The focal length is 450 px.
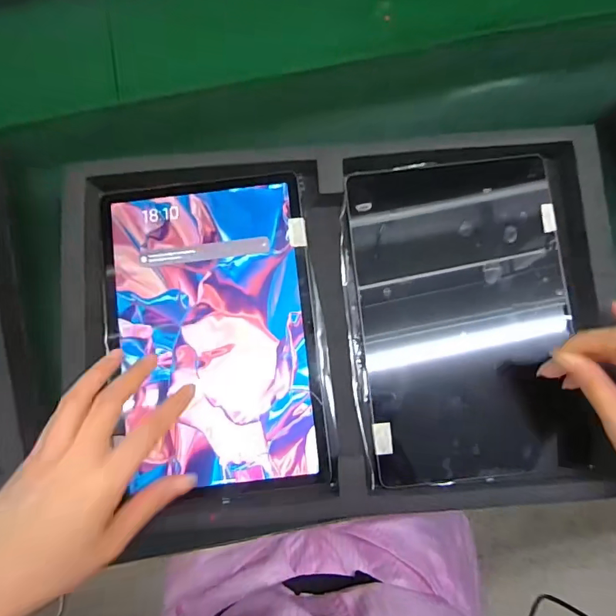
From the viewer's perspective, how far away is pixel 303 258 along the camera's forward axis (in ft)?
1.231

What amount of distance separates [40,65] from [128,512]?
44.7 cm

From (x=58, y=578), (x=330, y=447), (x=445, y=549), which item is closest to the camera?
(x=58, y=578)

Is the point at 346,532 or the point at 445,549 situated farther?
the point at 445,549

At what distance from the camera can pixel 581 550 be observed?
94.3cm

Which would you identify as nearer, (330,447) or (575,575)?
(330,447)

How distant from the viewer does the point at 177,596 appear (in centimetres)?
46.8

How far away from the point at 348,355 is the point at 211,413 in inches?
4.61

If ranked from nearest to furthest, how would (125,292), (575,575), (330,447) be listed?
1. (330,447)
2. (125,292)
3. (575,575)

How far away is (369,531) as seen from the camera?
460mm

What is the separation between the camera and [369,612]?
0.312m

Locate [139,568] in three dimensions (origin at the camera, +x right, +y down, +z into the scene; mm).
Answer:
(-210, 329, 550)

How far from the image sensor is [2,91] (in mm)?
464

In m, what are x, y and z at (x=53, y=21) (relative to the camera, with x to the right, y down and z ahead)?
(-0.244, -0.274, 0.488)

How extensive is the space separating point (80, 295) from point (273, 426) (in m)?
0.181

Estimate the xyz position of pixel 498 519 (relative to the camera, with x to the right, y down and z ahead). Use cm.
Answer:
(46.6, 51.9, 102.2)

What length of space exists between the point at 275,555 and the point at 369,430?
203 millimetres

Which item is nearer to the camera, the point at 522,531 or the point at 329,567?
the point at 329,567

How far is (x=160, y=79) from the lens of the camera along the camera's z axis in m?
0.572

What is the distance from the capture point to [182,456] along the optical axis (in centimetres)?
34.7

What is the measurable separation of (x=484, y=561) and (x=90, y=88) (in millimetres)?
1177

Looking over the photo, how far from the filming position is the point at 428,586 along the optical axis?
0.431m

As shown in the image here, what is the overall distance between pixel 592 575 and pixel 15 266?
1.209 m
